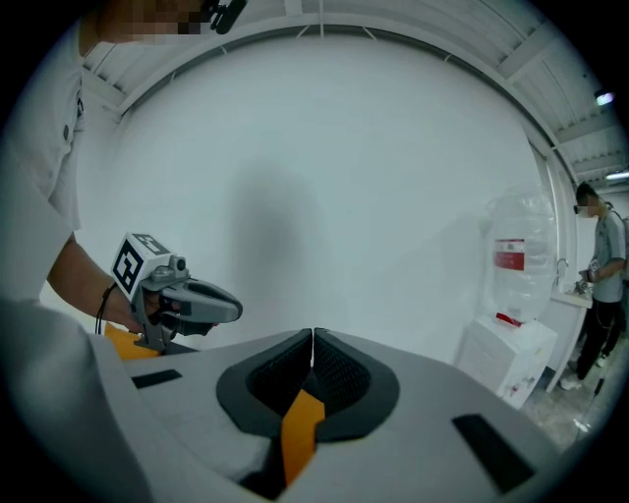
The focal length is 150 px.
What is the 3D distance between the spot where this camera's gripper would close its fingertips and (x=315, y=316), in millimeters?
470

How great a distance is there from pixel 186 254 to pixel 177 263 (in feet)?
1.778

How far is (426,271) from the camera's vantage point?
1.688ft

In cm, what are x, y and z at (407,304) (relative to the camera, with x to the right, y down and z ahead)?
(36.5, 19.8, 52.3)

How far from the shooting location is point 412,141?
0.494 m

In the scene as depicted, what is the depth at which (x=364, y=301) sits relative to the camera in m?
0.529

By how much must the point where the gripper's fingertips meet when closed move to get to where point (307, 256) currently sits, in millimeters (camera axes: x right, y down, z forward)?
(-24, -44, 425)

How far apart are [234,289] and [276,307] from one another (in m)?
0.190

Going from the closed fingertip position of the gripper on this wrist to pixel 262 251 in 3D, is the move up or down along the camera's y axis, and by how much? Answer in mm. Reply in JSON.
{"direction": "up", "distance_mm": 62}

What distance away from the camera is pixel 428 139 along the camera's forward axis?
488mm

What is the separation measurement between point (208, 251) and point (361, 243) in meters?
0.617

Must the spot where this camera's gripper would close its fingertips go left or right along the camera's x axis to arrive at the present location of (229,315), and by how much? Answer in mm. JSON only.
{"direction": "left", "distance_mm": 103}

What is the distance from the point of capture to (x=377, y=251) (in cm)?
52.0

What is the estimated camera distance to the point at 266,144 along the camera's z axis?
52.4cm

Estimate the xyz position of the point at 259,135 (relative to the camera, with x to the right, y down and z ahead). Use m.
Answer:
(-0.243, -0.521, 0.523)

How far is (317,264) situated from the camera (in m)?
0.531

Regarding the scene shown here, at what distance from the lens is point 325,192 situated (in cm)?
52.0

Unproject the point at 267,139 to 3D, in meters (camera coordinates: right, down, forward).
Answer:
(-0.203, -0.485, 0.523)

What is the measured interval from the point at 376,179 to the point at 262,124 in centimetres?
55.8

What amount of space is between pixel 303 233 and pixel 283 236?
0.240ft

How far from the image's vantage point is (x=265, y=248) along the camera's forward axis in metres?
0.537

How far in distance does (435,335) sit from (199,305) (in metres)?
0.849
